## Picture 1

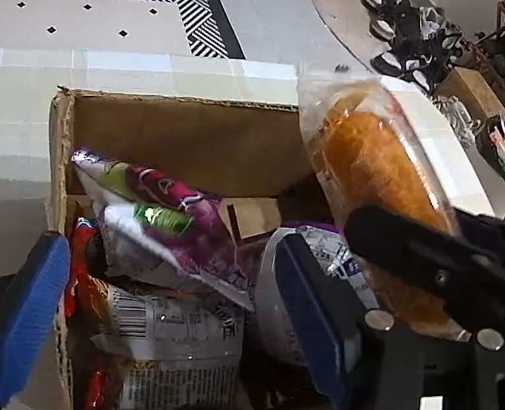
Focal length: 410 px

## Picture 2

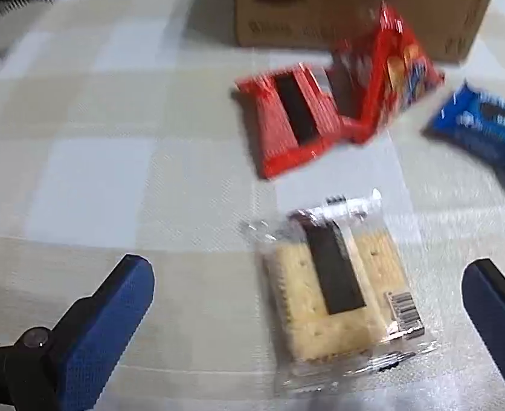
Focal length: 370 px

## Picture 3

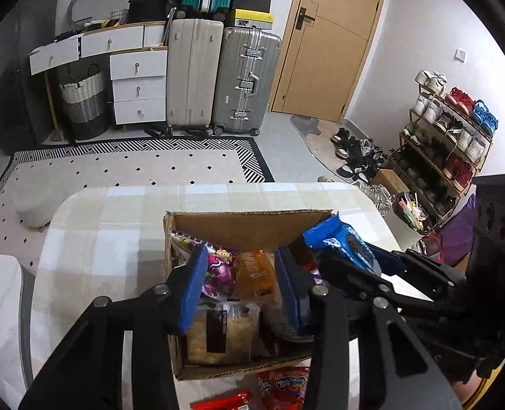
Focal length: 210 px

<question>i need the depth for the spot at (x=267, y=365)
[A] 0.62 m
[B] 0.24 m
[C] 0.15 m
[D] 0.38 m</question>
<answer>[C]</answer>
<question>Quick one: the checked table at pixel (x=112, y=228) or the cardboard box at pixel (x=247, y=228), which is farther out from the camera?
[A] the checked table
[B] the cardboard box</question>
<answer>[A]</answer>
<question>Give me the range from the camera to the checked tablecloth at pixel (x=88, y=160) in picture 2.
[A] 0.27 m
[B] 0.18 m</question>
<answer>[A]</answer>
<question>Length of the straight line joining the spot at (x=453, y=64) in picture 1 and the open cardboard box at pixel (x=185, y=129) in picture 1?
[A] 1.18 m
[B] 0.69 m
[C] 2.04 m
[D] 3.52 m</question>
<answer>[C]</answer>
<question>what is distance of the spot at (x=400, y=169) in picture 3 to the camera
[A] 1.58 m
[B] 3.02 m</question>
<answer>[A]</answer>
